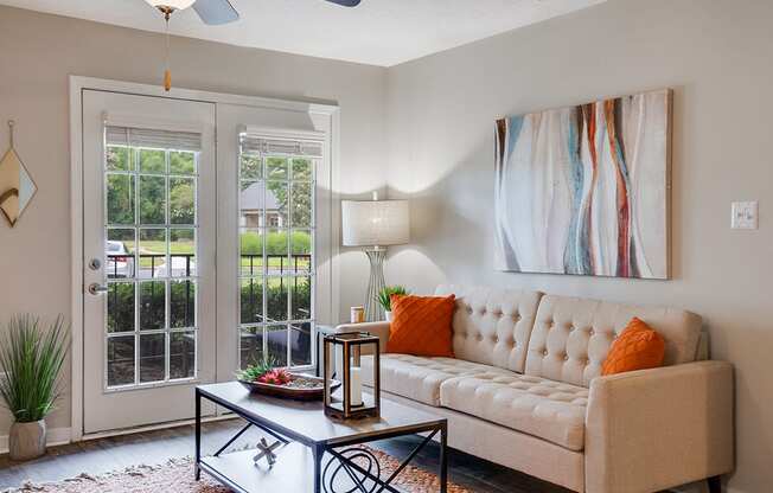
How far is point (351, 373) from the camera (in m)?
3.102
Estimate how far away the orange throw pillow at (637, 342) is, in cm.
332.6
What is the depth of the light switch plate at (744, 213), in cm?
340.6
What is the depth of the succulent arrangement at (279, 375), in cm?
352.0
